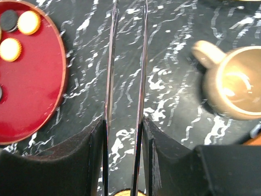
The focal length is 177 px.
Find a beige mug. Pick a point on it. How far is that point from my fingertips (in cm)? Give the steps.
Where the fingertips would meet: at (122, 120), depth ≈ 14.9 cm
Beige mug: at (258, 81), depth ≈ 25.1 cm
Forward = object depth - fingertip depth = 25.1 - 14.9 = 10.2 cm
Right of the fingertips ≈ 18.9 cm
Down from the fingertips ≈ -4.3 cm
Distance = √(forward² + right² + down²) = √(10.2² + 18.9² + (-4.3)²) = 21.9 cm
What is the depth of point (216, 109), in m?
0.253
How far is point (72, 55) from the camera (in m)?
0.362
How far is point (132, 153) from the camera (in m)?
0.329
